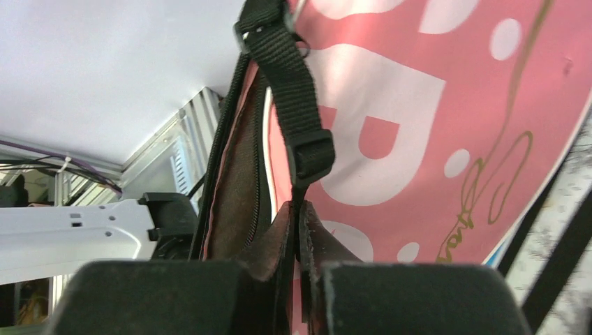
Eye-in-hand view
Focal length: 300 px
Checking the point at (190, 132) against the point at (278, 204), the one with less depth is the point at (278, 204).
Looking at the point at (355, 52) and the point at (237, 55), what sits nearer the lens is the point at (355, 52).
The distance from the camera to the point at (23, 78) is 18in.
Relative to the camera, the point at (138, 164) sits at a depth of 25in.
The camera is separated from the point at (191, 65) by 21in.
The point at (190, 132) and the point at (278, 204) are 19in apart.
